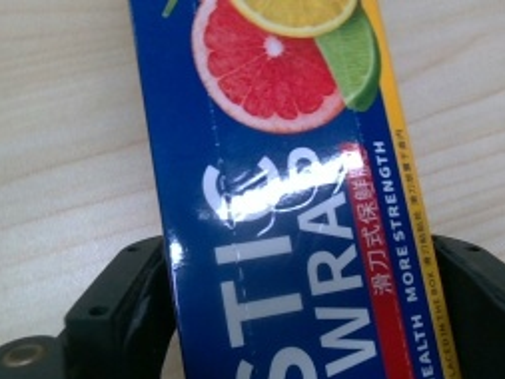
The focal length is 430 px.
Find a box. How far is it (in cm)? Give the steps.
Position in the image: (284, 200)
Edges: (168, 262), (425, 219)
Apparent size = √((425 - 168)² + (262 - 219)²) = 261 px
Physical size ≈ 4.3 cm
Distance from the camera = focal length × physical size / apparent size = 430 × 4.3 / 261 = 7.1 cm
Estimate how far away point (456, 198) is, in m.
0.145
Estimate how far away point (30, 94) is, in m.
0.125
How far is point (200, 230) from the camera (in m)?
0.067
